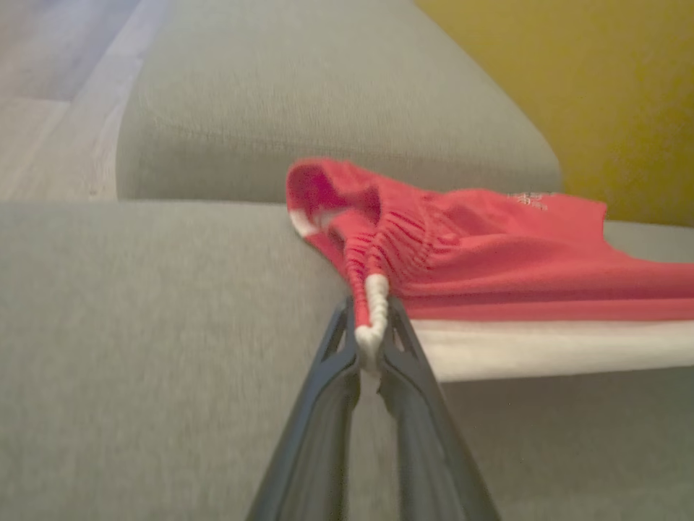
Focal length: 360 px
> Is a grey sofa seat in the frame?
yes
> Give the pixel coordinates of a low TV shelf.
not in the image
